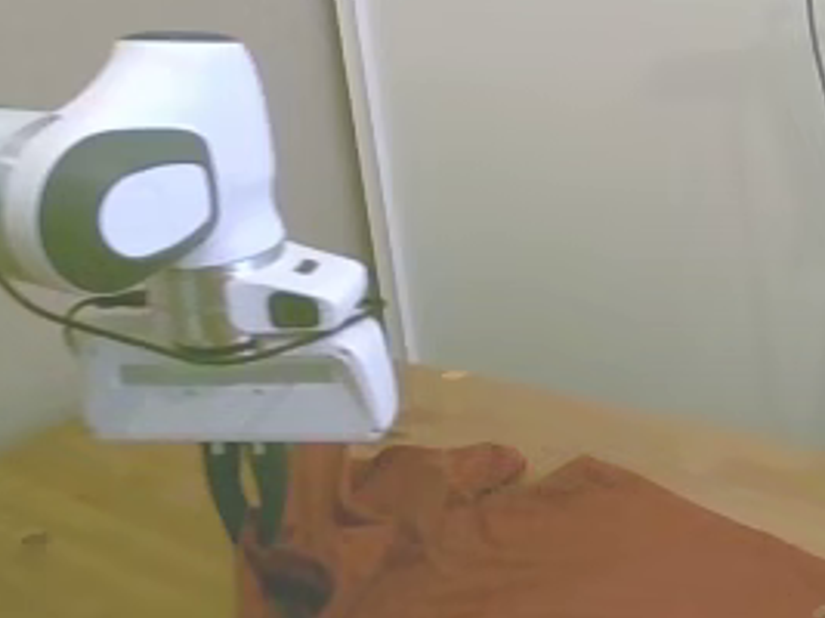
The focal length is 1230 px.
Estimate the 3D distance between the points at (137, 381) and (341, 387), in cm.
13.2
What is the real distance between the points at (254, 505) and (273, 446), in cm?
4.6
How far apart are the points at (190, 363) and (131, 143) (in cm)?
17.8
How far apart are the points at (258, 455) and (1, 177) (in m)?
0.249
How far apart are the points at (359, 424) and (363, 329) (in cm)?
5.9
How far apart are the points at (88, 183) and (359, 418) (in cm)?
22.8
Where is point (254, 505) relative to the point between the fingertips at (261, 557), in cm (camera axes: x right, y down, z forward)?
0.0, -4.1, -2.4
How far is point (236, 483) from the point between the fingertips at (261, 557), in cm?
6.2
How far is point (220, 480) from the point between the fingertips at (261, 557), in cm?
6.6
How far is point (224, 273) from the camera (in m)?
0.712
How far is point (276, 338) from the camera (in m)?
0.729
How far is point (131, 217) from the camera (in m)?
0.635
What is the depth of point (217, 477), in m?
0.785
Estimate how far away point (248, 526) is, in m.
0.796
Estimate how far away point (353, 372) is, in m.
0.731
